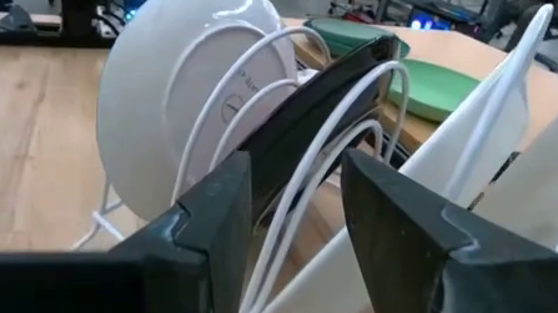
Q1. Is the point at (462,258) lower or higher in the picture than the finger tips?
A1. lower

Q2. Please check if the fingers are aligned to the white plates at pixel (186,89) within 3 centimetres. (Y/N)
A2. N

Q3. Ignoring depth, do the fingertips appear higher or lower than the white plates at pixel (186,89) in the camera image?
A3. lower

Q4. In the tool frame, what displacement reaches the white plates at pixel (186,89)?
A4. 5.1 centimetres to the left, 2.3 centimetres down, 14.5 centimetres forward

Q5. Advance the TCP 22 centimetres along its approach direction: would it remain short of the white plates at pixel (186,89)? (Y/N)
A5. N

